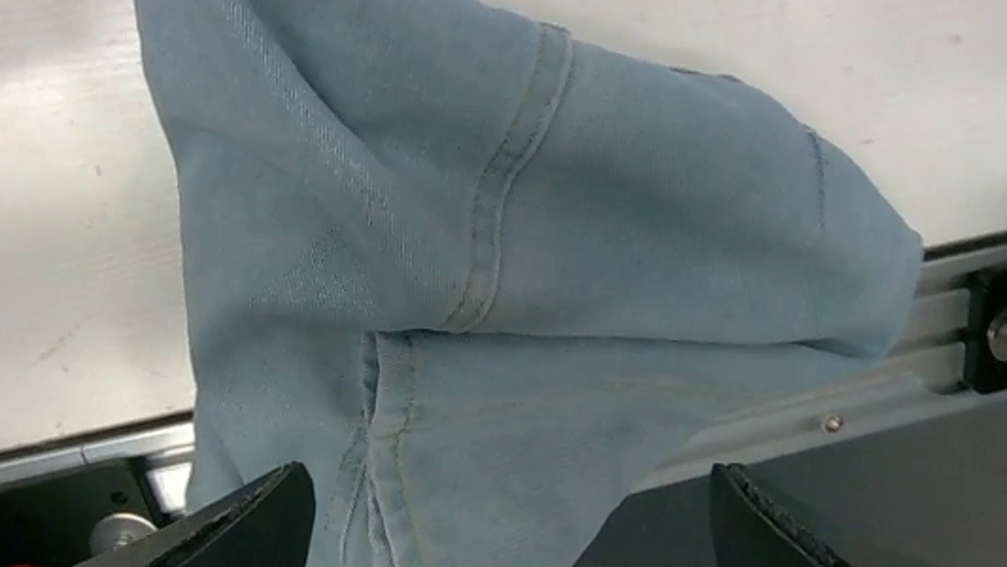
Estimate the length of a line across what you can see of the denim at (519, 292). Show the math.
True size ~ 28.7 cm
Edge pixels: (189, 330), (919, 247)
Apparent size = sqrt((919 - 189)**2 + (330 - 247)**2) = 735 px
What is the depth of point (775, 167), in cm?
25.0
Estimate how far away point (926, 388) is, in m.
0.396
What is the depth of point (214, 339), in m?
0.257
